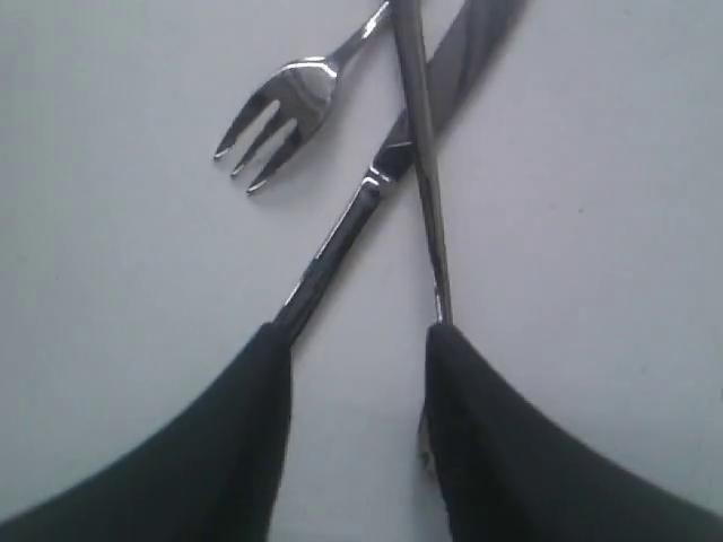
Q: how about the fork at (273, 122), up or down from the tool axis in the gripper cam?
A: up
Q: How far laterally do the gripper fingers have to travel to be aligned with the fork at (273, 122)?
A: 2.9 centimetres to the left
Q: if the hand moves 4 centimetres straight ahead, does it still fall short of the fork at (273, 122)
(Y/N)
A: Y
